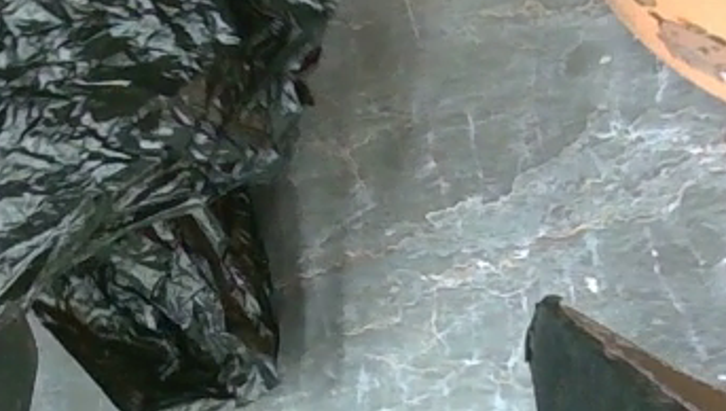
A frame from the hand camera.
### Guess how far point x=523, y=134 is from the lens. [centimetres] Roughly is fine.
31 centimetres.

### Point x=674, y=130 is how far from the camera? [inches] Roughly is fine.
11 inches.

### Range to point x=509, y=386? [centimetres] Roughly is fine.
29 centimetres.

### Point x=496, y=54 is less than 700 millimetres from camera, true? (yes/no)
Yes.

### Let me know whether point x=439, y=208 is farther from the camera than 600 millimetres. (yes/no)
No.

